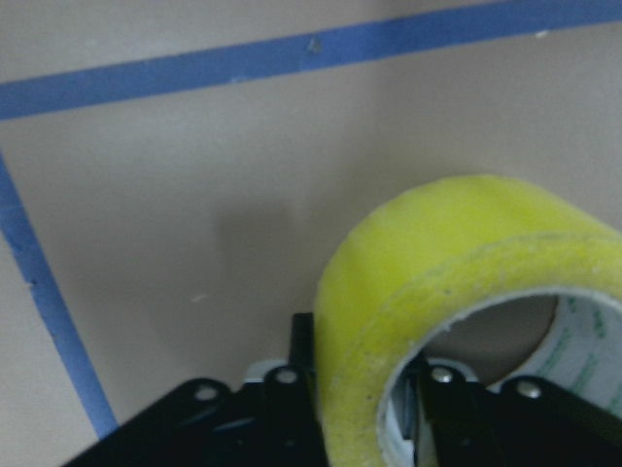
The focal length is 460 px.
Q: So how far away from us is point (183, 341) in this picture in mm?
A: 165 mm
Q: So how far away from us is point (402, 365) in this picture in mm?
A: 113 mm
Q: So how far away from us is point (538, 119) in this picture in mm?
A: 142 mm
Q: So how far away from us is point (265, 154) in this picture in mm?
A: 140 mm
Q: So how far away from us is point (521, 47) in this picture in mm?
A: 133 mm
